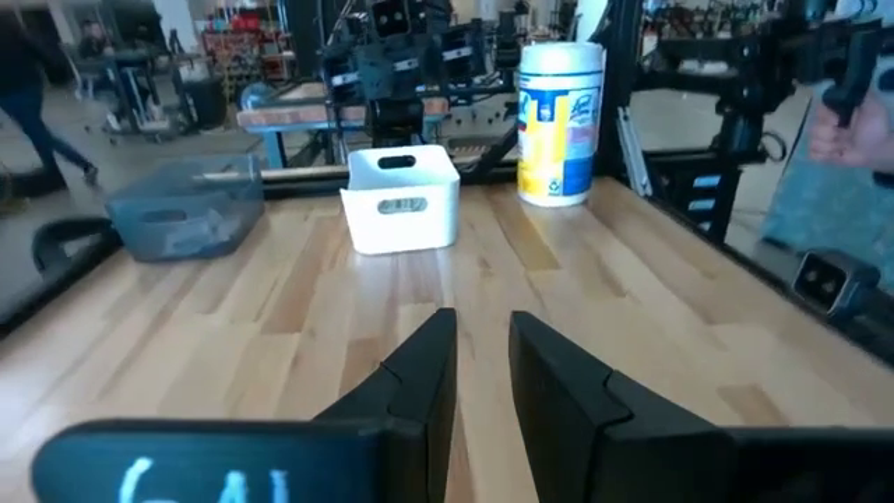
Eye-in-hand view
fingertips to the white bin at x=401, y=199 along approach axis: 404 mm
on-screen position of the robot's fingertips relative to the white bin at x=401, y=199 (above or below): Below
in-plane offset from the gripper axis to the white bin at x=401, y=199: Left: 66 mm and down: 59 mm
